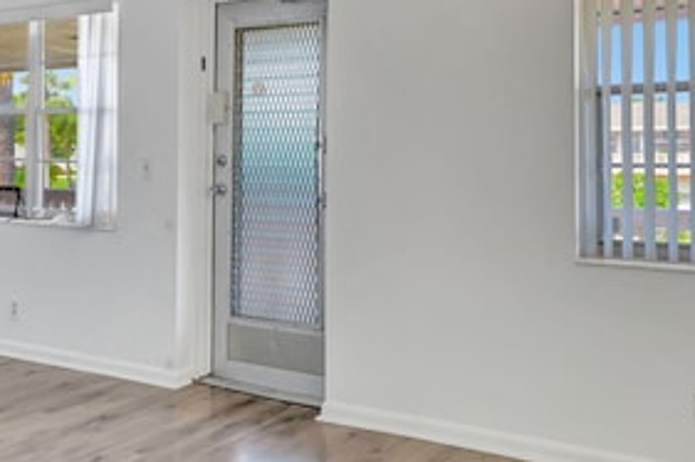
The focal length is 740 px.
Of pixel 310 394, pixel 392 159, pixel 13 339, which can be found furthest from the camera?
pixel 13 339

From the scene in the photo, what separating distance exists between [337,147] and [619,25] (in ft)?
4.55

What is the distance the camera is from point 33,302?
4793mm

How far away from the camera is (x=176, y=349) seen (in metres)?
4.17

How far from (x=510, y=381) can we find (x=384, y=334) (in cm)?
63

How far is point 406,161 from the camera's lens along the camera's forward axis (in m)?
3.24

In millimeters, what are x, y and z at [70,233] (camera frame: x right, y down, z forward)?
(-1535, -10, 4572)

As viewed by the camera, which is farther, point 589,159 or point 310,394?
point 310,394

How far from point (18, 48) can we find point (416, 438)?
11.3 ft

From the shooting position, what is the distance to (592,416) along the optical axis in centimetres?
282

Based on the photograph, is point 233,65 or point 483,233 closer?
point 483,233

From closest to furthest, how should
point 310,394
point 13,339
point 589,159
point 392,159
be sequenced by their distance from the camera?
point 589,159 → point 392,159 → point 310,394 → point 13,339

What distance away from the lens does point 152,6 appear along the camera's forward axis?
4.11 meters

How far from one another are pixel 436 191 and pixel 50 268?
8.50 ft

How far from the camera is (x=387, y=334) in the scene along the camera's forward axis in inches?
133

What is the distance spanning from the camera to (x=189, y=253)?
4.15m

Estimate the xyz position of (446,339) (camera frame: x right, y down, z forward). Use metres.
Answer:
(0.44, 0.46, 3.20)

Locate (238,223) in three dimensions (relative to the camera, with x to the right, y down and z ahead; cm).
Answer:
(-55, -6, 415)

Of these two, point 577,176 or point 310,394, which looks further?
point 310,394

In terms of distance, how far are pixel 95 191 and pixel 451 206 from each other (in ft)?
7.30

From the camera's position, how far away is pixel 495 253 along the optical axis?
3.02m

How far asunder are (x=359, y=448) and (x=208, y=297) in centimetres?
140

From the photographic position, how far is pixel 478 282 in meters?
3.08
